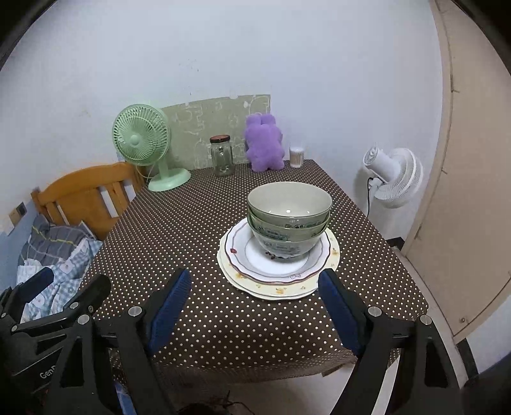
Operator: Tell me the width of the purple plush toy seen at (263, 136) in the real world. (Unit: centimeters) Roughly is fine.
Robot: 12 cm
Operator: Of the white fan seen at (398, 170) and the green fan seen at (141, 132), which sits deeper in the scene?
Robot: The white fan
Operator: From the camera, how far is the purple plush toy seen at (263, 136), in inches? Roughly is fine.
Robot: 26 in
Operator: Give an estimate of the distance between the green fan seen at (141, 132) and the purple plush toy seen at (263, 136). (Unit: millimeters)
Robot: 409 mm
